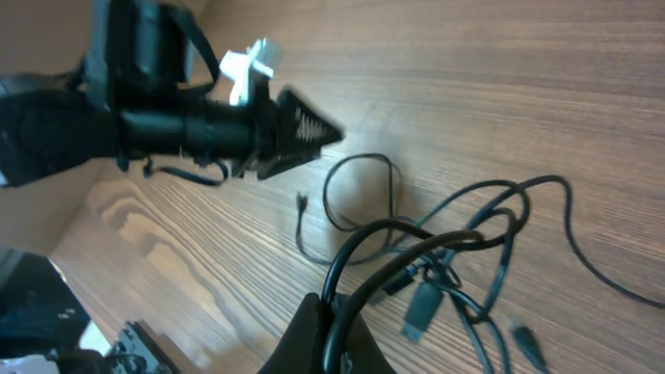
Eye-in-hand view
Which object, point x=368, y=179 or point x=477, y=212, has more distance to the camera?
Point x=368, y=179.
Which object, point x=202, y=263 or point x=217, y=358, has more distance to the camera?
Point x=202, y=263.
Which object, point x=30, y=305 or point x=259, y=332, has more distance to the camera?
Point x=30, y=305.
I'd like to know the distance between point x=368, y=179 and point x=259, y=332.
~239 mm.
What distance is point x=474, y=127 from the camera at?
~394 mm.
